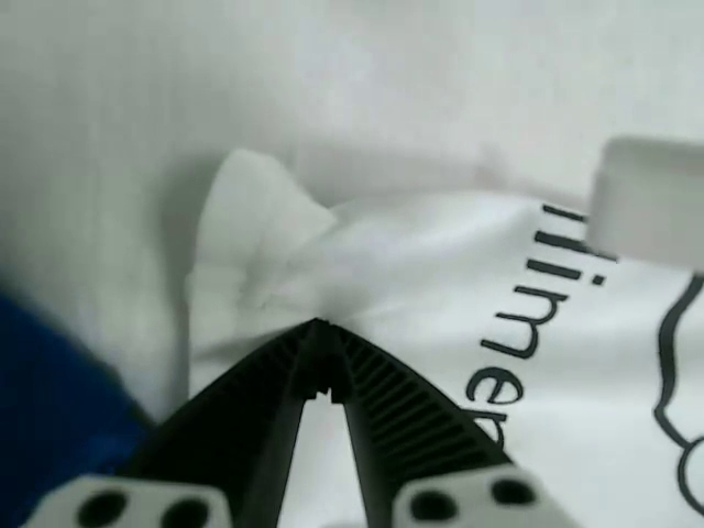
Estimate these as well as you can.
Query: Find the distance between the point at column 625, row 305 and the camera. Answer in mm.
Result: roughly 159 mm
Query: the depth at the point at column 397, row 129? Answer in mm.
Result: roughly 131 mm
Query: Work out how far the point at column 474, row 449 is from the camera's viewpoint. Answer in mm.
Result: roughly 97 mm
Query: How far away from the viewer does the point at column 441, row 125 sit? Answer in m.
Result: roughly 0.132 m
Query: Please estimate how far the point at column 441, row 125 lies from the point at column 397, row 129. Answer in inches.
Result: roughly 0.5 in
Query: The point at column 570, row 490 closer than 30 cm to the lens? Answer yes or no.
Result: yes
